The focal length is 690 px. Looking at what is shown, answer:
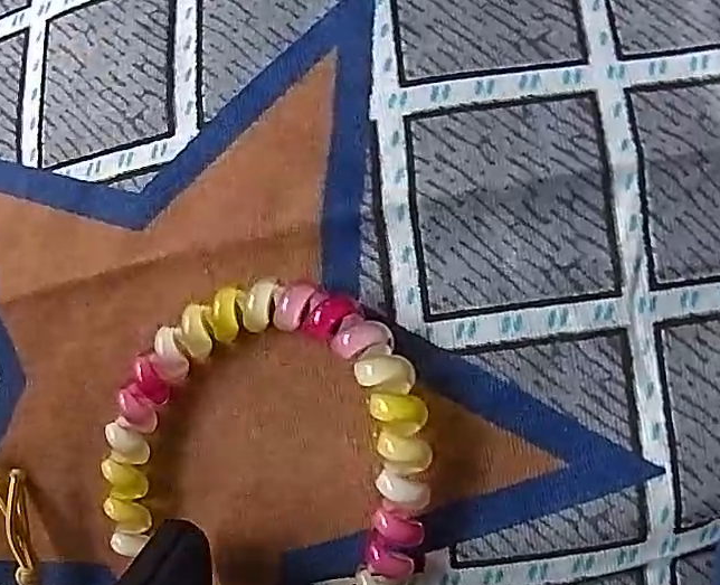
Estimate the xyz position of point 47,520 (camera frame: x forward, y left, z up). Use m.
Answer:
(0.205, 0.107, -0.073)

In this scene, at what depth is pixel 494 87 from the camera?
18.1 cm

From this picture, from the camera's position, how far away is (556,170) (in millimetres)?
176

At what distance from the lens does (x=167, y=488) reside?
0.19 meters

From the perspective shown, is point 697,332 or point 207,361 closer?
point 697,332

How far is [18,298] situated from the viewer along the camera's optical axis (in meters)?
0.21

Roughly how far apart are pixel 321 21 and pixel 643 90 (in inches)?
3.72

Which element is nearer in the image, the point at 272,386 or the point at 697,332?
the point at 697,332

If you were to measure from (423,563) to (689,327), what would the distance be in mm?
97

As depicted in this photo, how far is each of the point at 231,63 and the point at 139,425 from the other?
109mm

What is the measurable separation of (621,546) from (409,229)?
4.07 inches

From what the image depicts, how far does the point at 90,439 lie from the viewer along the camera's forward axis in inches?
7.95

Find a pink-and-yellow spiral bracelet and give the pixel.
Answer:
[399, 414]

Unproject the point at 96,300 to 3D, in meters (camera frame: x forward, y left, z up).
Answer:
(0.203, 0.082, -0.001)

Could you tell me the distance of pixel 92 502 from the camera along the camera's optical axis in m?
0.20

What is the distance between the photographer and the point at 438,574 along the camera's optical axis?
177mm

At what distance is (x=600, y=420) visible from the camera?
0.17 metres
